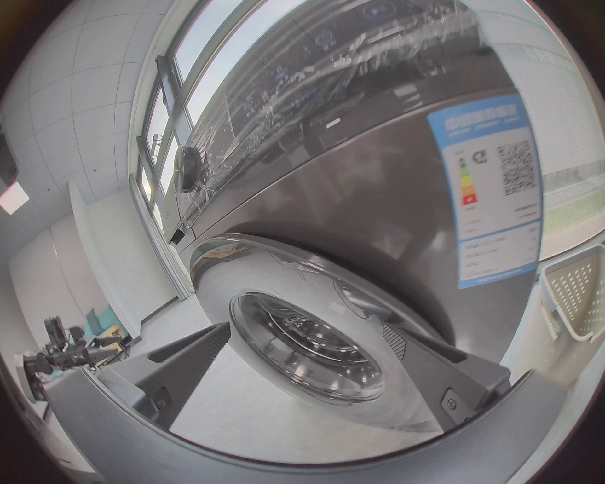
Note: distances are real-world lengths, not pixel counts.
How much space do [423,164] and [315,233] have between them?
0.084 m

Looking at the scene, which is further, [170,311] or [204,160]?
[170,311]

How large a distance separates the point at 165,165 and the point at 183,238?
218.2cm

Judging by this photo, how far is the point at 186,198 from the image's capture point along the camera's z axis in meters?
0.192

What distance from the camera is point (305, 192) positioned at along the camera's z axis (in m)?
0.111

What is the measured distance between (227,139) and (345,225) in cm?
11.9

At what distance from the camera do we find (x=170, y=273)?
8.776 feet

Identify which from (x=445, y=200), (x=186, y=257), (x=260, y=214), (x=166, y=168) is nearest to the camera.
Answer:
(x=445, y=200)

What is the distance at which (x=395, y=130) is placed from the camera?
0.068m

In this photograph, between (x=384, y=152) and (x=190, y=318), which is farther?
(x=190, y=318)

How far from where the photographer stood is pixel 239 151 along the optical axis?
0.114m

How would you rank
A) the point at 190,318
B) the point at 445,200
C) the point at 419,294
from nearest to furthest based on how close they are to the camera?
the point at 445,200 → the point at 419,294 → the point at 190,318

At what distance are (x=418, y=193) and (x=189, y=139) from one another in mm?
244

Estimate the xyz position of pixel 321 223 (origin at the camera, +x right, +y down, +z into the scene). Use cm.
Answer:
(1.3, -1.3, 11.7)

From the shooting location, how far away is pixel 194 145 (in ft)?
0.500

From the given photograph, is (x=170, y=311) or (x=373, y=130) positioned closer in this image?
(x=373, y=130)

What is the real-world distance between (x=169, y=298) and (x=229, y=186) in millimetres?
3897

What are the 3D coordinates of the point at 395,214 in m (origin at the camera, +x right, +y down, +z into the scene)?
(0.055, -0.016, 0.089)

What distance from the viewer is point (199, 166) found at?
0.152 m

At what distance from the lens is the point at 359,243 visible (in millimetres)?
109

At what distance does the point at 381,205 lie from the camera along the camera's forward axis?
9.1 cm

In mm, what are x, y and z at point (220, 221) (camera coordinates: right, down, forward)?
(-96, -23, 179)

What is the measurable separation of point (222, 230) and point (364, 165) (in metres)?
0.171
